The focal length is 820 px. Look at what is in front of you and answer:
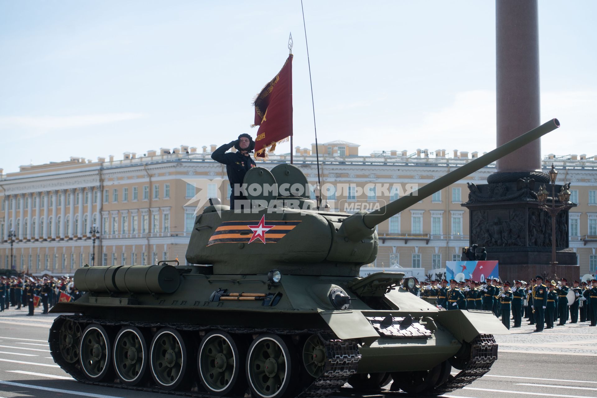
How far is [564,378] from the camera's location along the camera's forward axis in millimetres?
13281

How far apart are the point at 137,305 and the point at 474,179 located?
67229 mm

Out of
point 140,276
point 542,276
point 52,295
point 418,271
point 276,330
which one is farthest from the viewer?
point 418,271

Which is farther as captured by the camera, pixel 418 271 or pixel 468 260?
pixel 418 271

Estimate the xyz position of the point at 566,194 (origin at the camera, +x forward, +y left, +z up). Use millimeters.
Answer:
(28500, -9315, 140)

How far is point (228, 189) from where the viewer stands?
7406cm

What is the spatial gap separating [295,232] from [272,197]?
3.15 ft

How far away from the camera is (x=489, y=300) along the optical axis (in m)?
24.4

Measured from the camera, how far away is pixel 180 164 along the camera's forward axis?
75.4m

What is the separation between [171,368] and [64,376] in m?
2.92

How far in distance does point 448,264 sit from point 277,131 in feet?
56.3

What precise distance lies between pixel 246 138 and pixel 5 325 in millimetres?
18032

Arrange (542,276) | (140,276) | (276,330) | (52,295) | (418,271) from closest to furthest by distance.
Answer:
(276,330), (140,276), (542,276), (52,295), (418,271)

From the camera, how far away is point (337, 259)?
1170 cm

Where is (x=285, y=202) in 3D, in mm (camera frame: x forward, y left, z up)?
(12102, 195, -46)

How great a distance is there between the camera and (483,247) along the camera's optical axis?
1134 inches

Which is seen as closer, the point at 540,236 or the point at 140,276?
the point at 140,276

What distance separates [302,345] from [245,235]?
7.15 feet

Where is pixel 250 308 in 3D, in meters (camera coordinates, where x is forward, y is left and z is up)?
(10.43, 0.61, -1.39)

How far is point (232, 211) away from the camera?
1205cm

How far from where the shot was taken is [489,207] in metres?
28.8

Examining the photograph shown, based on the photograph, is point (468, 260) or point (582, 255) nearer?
point (468, 260)

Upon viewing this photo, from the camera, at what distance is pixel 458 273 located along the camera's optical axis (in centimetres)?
2886
